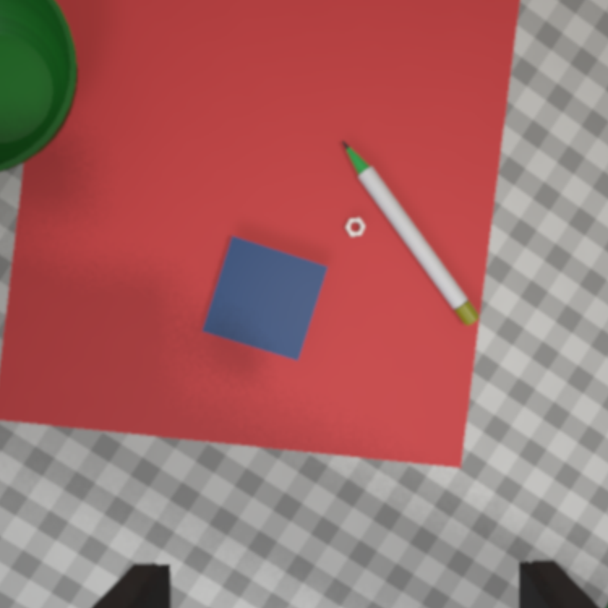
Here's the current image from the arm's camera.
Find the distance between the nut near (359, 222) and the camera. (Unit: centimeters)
approximately 31.8cm
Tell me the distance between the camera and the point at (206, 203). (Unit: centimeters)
approximately 32.5cm
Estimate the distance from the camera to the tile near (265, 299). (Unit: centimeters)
approximately 31.4cm
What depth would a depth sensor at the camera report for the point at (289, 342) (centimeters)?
approximately 31.4cm
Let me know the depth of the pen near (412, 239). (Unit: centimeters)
approximately 31.2cm
